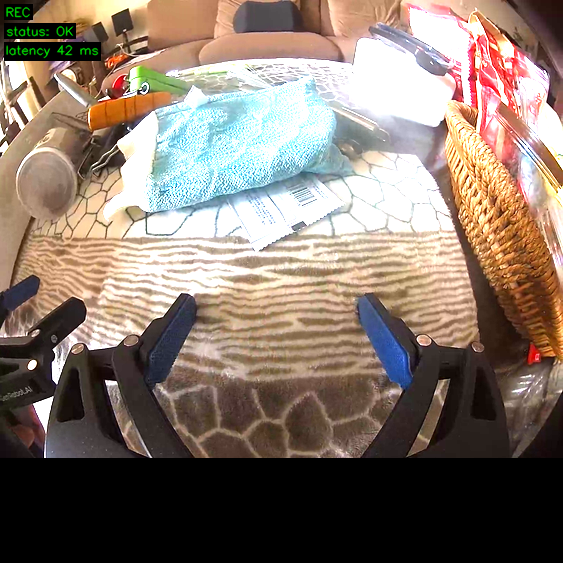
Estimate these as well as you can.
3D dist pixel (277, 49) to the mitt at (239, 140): 0.885 m
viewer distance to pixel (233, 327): 0.106 m
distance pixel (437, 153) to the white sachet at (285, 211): 0.210 m
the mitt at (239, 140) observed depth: 0.158 m
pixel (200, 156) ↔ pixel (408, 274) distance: 0.169 m
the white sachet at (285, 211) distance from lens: 0.144 m
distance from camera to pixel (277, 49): 0.678 m
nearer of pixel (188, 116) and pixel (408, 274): Pixel (408, 274)
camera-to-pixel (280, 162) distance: 0.133 m
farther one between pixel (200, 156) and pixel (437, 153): Pixel (437, 153)
